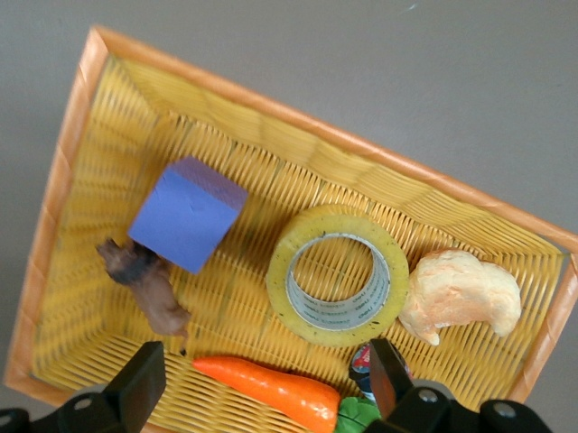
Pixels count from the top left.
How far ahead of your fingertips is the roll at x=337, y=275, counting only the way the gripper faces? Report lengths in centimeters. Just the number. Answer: 16.3
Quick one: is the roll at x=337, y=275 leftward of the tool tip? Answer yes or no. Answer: No
